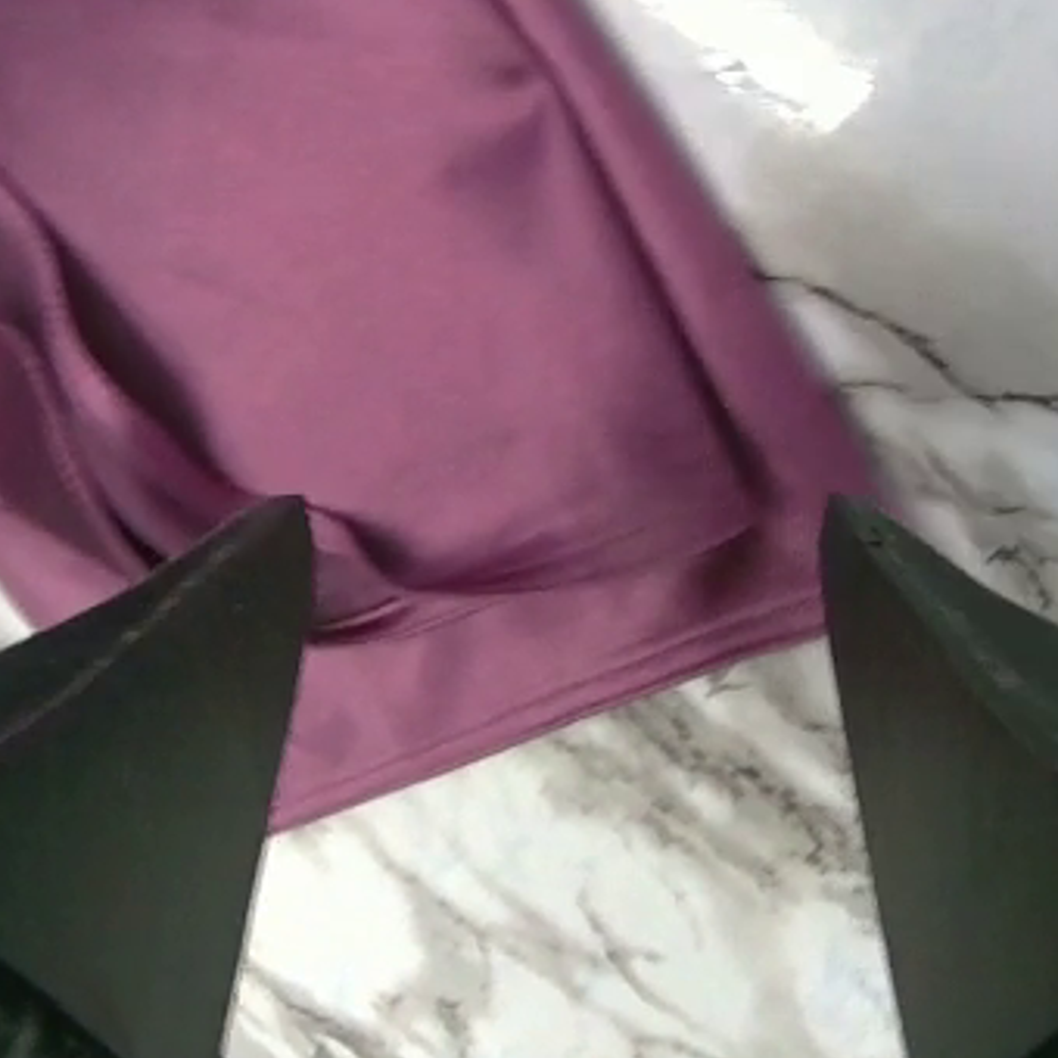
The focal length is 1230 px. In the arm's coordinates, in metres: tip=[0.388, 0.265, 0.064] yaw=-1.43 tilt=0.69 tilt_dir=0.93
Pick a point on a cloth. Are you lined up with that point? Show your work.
Cloth: pixel (191, 163)
Where the gripper would land if lowered straight down: (710, 400)
Error right in the image ≈ -0.105 m
Error up in the image ≈ 0.023 m
Image right, in the arm's axes = (cos(yaw), sin(yaw)) = (cos(-1.43), sin(-1.43)) = (0.140, -0.990)
Image up, in the arm's axes = (-sin(yaw), cos(yaw)) = (0.990, 0.140)
Move = error right × image right + error up × image up = -0.105 × (0.140, -0.990) + 0.023 × (0.990, 0.140) = (0.008, 0.107) m
Goal = tip + move = (0.388, 0.265) + (0.008, 0.107) = (0.396, 0.372) m
Length of the move = √(0.008² + 0.107²) = 0.107 m
Lined up (within 0.02 m)? 0.107 ≥ 0.02, so no
